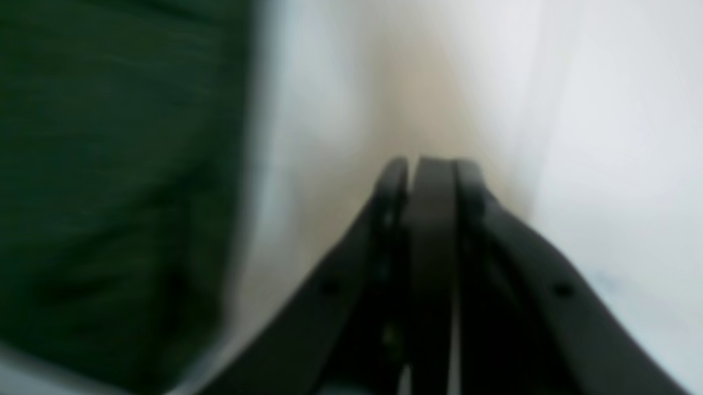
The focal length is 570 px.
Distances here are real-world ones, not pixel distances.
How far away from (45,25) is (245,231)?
3.46 inches

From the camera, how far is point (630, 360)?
0.063 meters

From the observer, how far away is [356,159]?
0.200 metres

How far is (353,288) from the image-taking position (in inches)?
3.25

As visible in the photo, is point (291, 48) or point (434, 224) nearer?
point (434, 224)

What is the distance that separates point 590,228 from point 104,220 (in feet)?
0.532

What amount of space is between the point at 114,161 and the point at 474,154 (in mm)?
118

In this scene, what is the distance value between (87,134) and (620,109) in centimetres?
17.3

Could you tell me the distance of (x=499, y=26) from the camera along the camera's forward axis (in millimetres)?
183

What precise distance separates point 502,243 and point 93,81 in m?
0.158

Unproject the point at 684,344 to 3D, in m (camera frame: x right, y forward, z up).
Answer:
(0.116, 0.179, -0.051)

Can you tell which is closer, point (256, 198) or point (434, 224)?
point (434, 224)

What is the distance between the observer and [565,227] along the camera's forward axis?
18.5 centimetres

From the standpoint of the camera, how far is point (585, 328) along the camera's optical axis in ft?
0.227

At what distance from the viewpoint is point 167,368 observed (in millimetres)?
211

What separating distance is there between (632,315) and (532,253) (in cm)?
12.2

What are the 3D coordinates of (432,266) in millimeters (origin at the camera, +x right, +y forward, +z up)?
(13, 91, -11)

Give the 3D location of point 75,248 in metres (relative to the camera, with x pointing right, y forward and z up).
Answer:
(-0.089, 0.203, -0.018)

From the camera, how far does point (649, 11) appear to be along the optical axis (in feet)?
0.559

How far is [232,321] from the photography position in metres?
0.220
